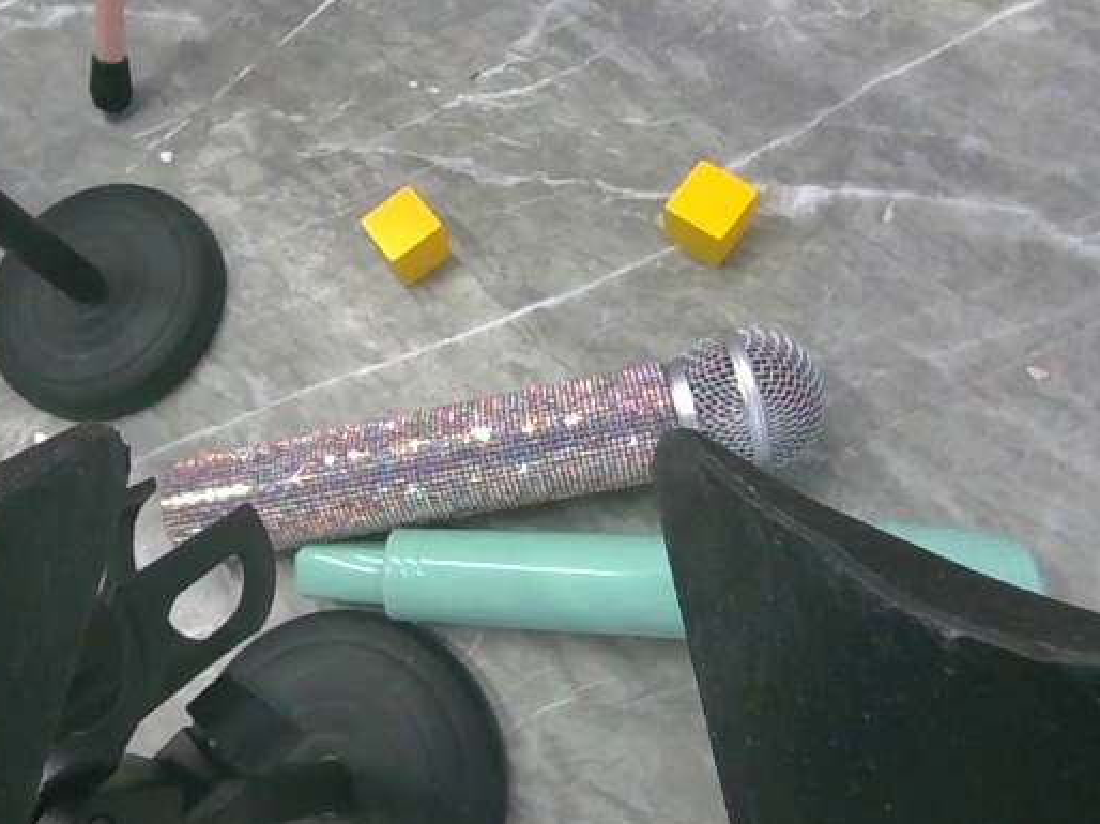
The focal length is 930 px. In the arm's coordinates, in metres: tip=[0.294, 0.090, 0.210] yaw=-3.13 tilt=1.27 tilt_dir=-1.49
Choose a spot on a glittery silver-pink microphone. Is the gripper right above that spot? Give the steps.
Glittery silver-pink microphone: pixel (548, 444)
Going straight down, the gripper lands at: (513, 585)
Gap right in the image ≈ 0.015 m
Gap up in the image ≈ 0.045 m
Image right, in the arm's axes = (cos(yaw), sin(yaw)) = (cos(-3.13), sin(-3.13)) = (-1.000, -0.012)
Image up, in the arm's axes = (-sin(yaw), cos(yaw)) = (0.012, -1.000)
Move = gap right * image right + gap up * image up = 0.015 * (-1.000, -0.012) + 0.045 * (0.012, -1.000) = (-0.014, -0.045) m
New position = tip + move = (0.294, 0.090) + (-0.014, -0.045) = (0.280, 0.045) m
Length of the move = sqrt((-0.014)^2 + (-0.045)^2) = 0.047 m
Lined up (within 0.02 m)? 0.047 >= 0.02, so no
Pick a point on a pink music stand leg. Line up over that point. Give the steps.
Pink music stand leg: pixel (114, 90)
Going straight down, the gripper lands at: (513, 585)
Gap right in the image ≈ -0.184 m
Gap up in the image ≈ 0.235 m
Image right, in the arm's axes = (cos(yaw), sin(yaw)) = (cos(-3.13), sin(-3.13)) = (-1.000, -0.012)
Image up, in the arm's axes = (-sin(yaw), cos(yaw)) = (0.012, -1.000)
Move = gap right * image right + gap up * image up = -0.184 * (-1.000, -0.012) + 0.235 * (0.012, -1.000) = (0.187, -0.233) m
New position = tip + move = (0.294, 0.090) + (0.187, -0.233) = (0.481, -0.143) m
Length of the move = sqrt(0.187^2 + (-0.233)^2) = 0.299 m
Already lined up (within 0.02 m)? 0.299 >= 0.02, so no
